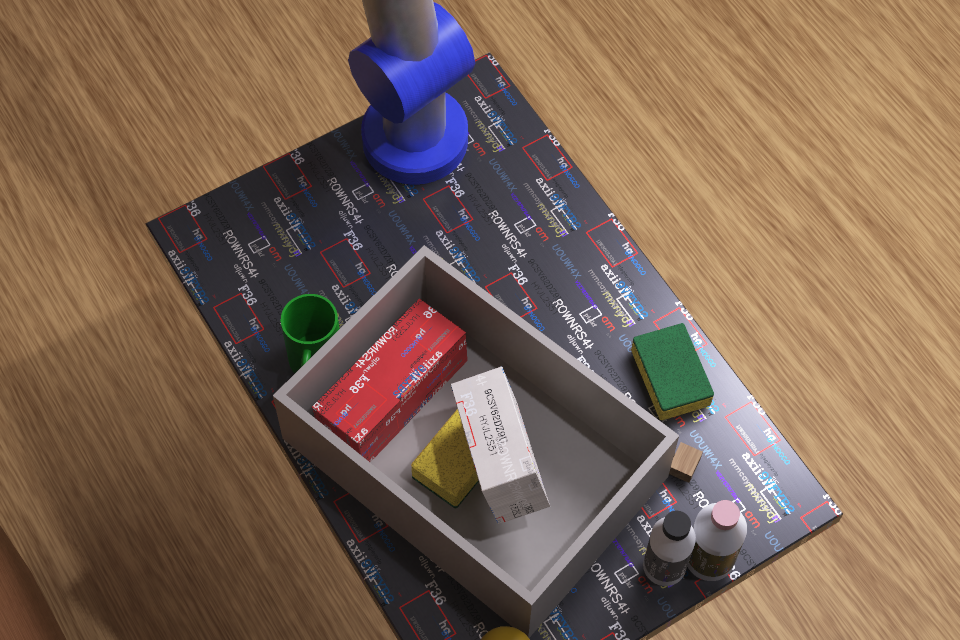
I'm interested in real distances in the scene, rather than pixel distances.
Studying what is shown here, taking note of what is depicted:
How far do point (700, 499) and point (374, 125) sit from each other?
25.25 inches

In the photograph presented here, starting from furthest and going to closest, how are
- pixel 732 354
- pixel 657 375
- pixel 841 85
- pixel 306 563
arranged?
1. pixel 841 85
2. pixel 732 354
3. pixel 306 563
4. pixel 657 375

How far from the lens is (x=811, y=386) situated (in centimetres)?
298.1

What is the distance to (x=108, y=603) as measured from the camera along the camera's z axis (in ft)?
9.141

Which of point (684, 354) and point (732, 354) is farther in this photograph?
point (732, 354)

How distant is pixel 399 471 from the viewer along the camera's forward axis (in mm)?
2011

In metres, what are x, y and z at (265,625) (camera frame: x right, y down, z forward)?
(-0.349, 0.497, 2.771)

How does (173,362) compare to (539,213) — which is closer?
(539,213)

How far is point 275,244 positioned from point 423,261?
238 millimetres

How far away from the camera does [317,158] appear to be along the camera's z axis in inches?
87.40

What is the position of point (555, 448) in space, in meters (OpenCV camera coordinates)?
(0.090, 0.153, 2.026)

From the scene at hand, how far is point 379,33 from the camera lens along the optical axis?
1999 millimetres

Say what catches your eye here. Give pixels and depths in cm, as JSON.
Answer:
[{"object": "block", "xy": [685, 462], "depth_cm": 200.0}, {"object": "sponge", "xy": [672, 371], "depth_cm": 204.3}]

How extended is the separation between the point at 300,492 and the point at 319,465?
892 mm

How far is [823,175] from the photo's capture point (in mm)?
3187

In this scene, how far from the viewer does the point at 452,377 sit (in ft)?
6.789

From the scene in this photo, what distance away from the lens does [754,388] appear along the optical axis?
9.772 ft

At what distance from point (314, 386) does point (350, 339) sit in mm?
69
